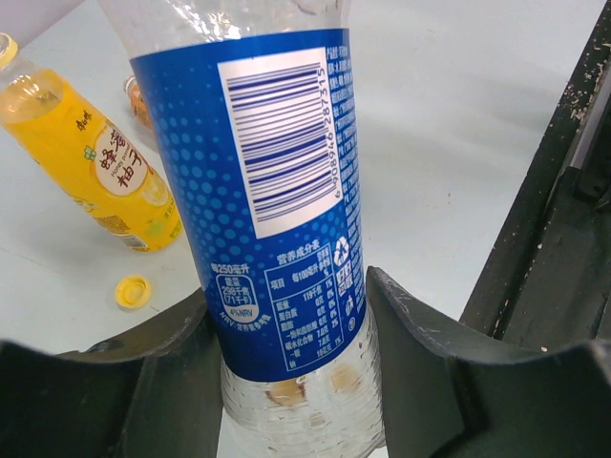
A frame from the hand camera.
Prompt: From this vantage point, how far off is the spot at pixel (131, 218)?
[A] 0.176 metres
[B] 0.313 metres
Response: B

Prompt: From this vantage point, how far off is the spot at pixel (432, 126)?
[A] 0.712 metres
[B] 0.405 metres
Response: B

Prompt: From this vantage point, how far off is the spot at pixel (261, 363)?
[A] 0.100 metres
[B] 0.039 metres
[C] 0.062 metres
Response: A

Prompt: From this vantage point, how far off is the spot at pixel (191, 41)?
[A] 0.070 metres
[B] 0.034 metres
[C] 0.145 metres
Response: A

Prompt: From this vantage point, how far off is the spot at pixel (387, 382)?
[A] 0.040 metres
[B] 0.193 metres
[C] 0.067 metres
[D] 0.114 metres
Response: D

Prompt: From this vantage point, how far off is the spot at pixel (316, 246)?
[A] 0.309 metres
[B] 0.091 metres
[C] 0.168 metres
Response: B

